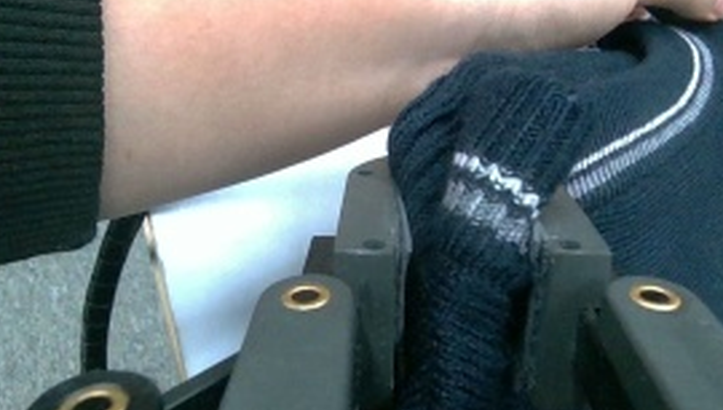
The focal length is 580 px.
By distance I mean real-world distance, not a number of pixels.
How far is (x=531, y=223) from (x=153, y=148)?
0.245 ft

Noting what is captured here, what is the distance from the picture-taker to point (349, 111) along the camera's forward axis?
0.436 feet

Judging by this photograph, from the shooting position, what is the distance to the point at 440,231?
0.304ft

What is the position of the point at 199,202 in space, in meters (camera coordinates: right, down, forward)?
(-0.064, -0.001, 0.235)

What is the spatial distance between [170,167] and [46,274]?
3.299ft

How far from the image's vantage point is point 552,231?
88 mm

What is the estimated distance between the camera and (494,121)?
9.5cm

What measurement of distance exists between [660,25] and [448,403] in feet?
0.562

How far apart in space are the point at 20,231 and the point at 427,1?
0.316 feet

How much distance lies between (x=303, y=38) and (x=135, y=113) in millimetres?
36

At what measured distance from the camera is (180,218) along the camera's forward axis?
0.746 feet

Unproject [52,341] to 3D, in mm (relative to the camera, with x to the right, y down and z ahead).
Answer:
(-471, 209, 921)

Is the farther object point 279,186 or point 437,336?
point 279,186

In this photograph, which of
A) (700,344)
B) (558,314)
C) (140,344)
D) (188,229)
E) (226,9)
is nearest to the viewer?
(700,344)

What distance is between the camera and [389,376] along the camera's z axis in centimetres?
8.9

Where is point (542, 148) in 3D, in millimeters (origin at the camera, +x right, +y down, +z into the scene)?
(30, -9, 94)

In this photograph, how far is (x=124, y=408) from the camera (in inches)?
2.49

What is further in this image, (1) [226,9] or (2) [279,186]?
(2) [279,186]

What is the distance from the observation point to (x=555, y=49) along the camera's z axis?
0.532 feet

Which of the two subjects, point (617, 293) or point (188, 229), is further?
point (188, 229)

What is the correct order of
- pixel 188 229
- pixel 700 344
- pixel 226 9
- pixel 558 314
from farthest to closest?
1. pixel 188 229
2. pixel 226 9
3. pixel 558 314
4. pixel 700 344

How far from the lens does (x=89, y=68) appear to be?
10.2 centimetres
